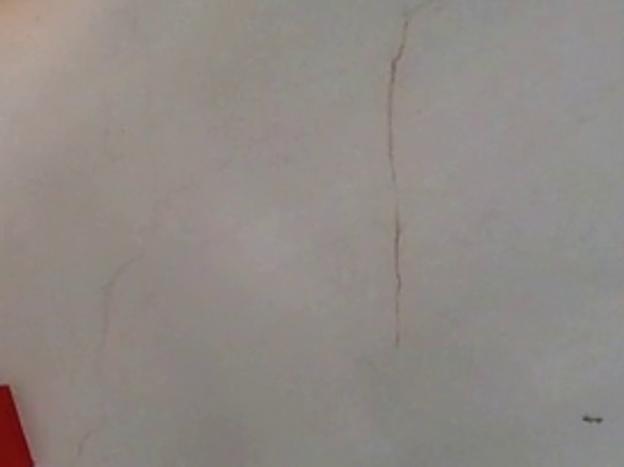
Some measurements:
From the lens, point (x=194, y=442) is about 25.6 cm away.
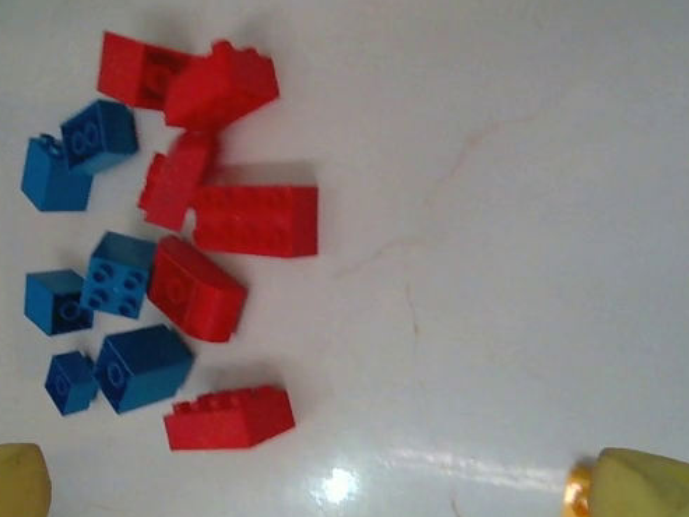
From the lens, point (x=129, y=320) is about 34.6 cm away.
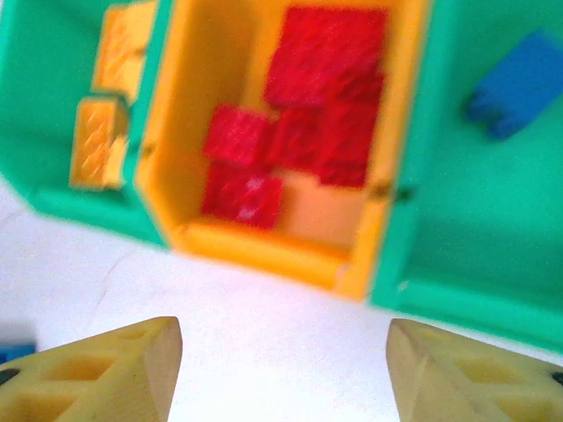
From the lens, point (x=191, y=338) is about 24.7 cm away.
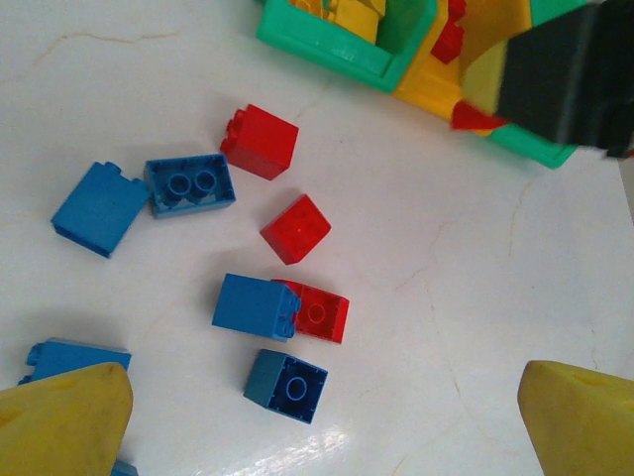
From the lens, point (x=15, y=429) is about 6.3 cm away.
